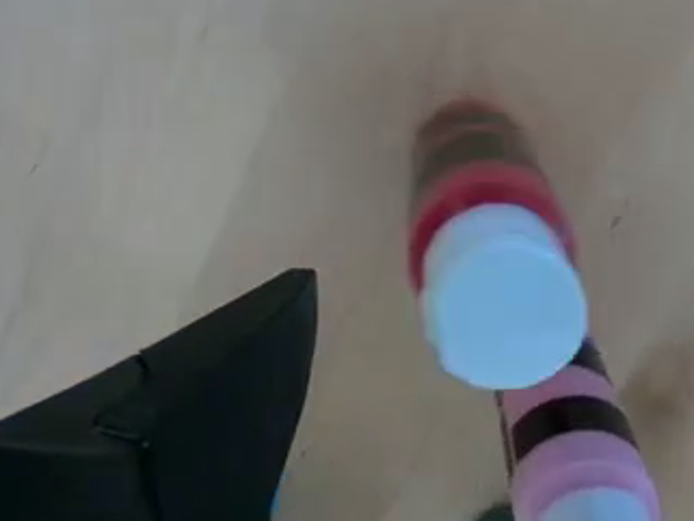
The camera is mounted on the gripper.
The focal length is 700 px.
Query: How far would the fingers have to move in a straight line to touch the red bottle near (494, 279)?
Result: 0.5 centimetres
